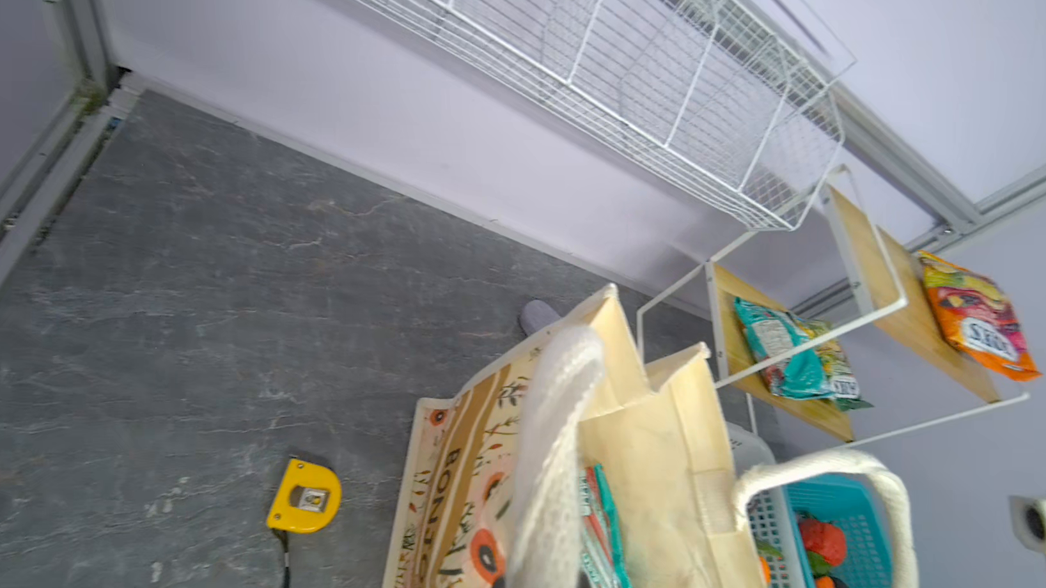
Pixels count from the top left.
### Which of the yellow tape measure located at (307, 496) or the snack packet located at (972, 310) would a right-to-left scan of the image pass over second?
the yellow tape measure

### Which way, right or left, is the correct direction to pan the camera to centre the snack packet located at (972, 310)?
right

